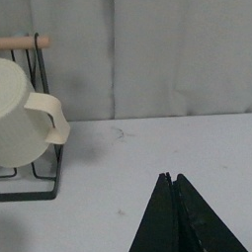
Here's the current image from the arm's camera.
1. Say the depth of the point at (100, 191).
47.5 centimeters.
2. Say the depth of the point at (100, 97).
55.2 centimeters.
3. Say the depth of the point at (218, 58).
50.6 centimeters.
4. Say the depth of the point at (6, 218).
44.5 centimeters.
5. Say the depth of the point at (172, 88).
54.2 centimeters.
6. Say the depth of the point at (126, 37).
47.3 centimeters.
